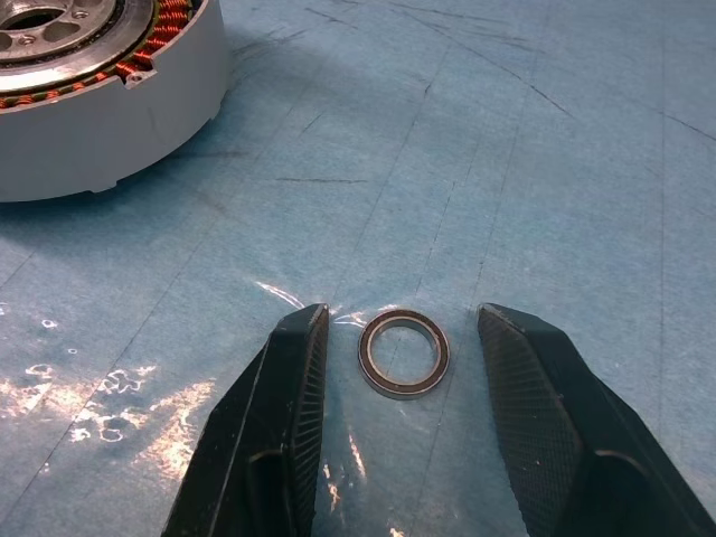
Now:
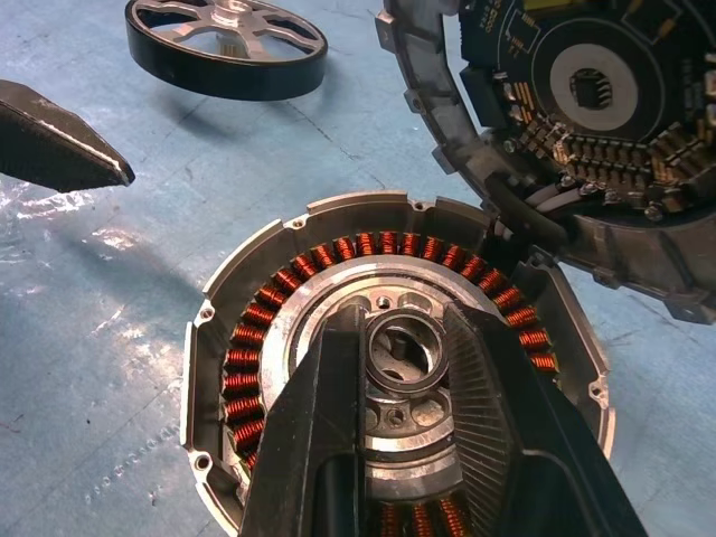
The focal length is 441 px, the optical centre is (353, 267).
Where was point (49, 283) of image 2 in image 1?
out of view
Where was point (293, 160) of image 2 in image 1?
out of view
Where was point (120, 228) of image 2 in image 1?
out of view
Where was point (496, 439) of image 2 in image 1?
on the gripper
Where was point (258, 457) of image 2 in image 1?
on the gripper
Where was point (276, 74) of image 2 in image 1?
out of view
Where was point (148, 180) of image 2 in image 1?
out of view
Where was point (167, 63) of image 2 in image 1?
out of view
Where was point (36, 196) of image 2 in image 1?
out of view
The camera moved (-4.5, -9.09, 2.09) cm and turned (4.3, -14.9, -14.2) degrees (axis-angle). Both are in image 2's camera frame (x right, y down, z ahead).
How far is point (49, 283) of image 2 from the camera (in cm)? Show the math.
In image 1: out of view, so can't triangulate
Depth by eye ≈ 15.2 cm
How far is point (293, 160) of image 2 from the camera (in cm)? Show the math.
In image 1: out of view, so can't triangulate
Depth by eye ≈ 19.1 cm
